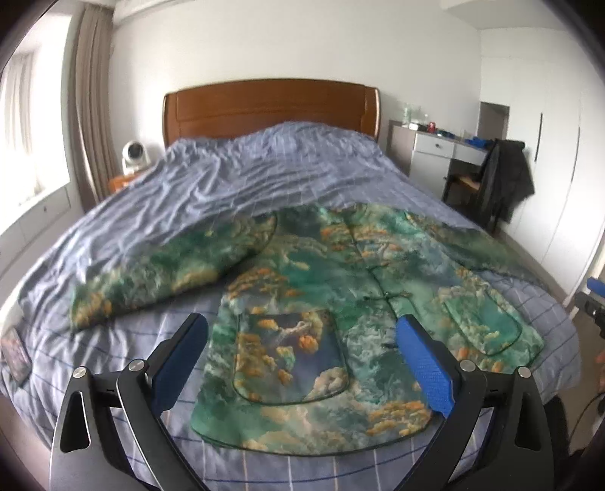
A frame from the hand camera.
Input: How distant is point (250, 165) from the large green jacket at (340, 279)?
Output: ~1.01 m
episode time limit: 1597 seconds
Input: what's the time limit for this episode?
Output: 1597 seconds
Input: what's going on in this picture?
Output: a gripper with blue pads is held over a patterned green jacket spread out on a bed in a bright bedroom.
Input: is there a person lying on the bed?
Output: no, nobody is lying on the bed.
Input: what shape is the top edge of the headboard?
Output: gently curved, like a shallow arch
